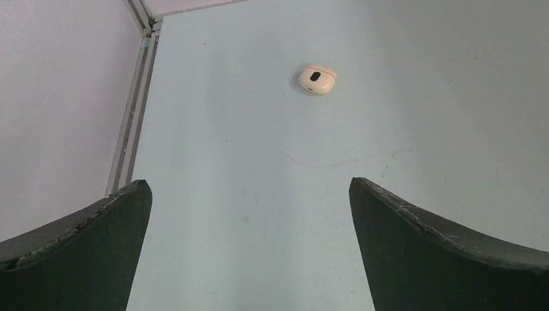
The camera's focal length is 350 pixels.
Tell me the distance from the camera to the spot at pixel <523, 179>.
Depth: 42.3cm.
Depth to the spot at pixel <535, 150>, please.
Depth: 43.9cm.
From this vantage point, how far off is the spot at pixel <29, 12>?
Looks like 41.8cm.
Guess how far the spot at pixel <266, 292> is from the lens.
Around 39.5cm.
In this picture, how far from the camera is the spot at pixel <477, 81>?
That's 50.4cm.
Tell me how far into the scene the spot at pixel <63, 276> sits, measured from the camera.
The camera is 8.1cm from the spot at pixel <63, 276>.
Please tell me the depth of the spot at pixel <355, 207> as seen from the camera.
Around 14.4cm.
